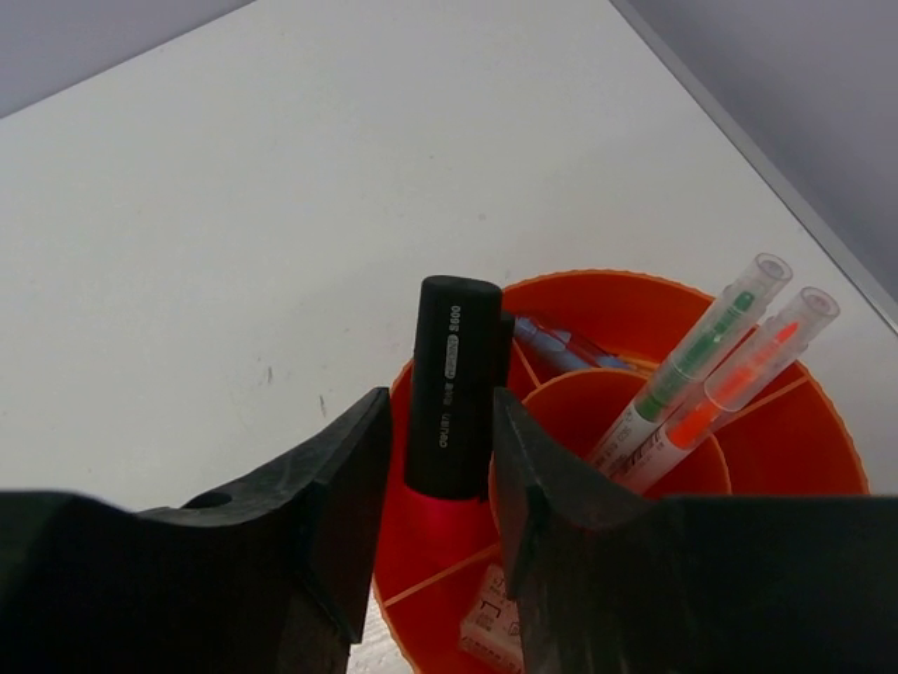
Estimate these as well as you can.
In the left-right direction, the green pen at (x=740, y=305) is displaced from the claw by 0.066 meters right.
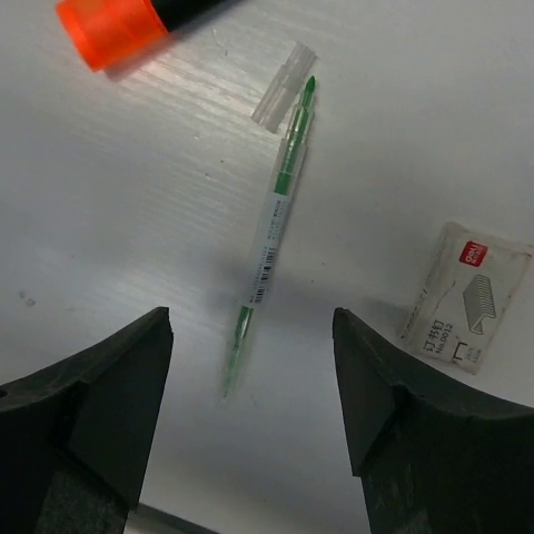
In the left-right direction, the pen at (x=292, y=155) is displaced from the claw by 0.015 meters right.
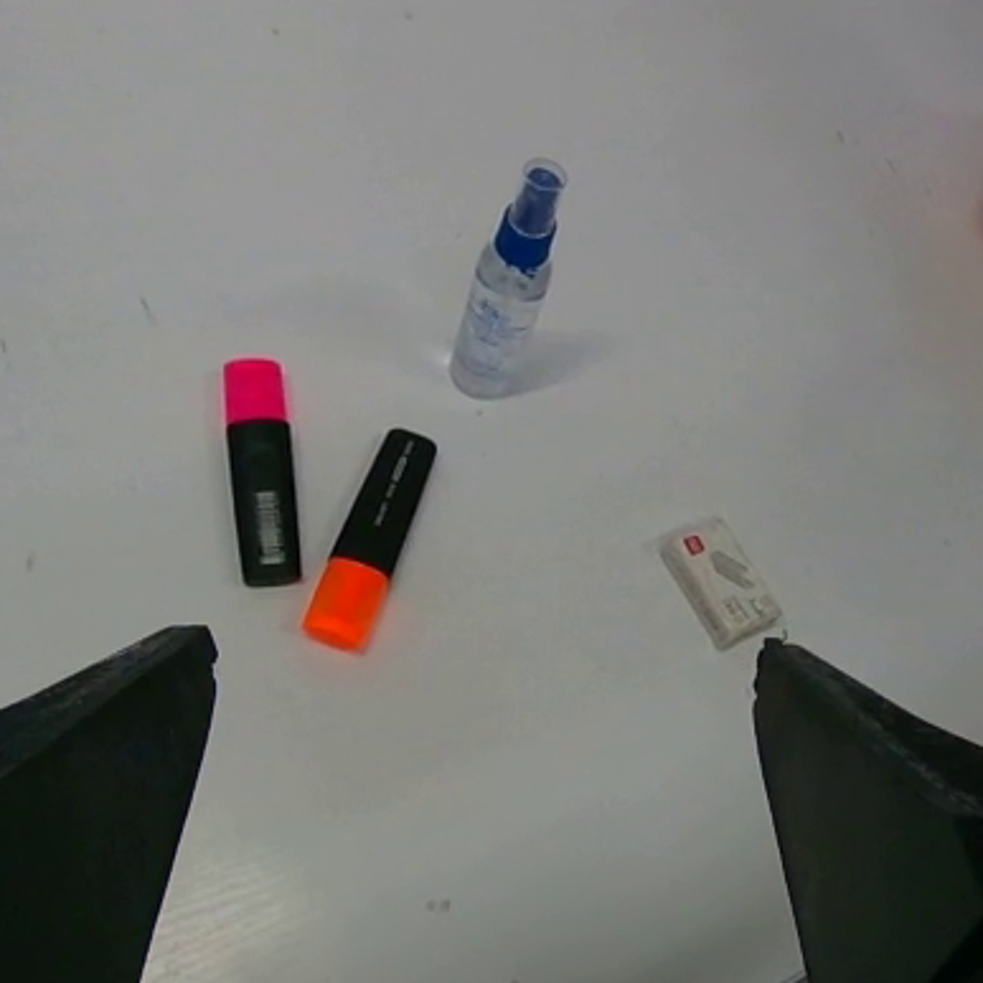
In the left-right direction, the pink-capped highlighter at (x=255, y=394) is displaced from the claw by 0.110 meters left.
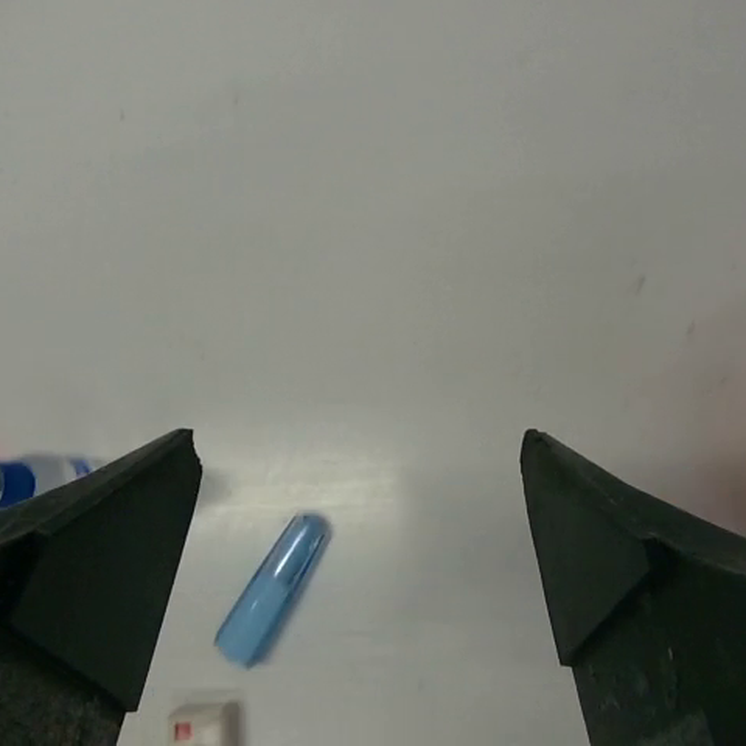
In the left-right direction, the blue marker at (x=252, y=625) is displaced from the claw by 0.062 meters left.
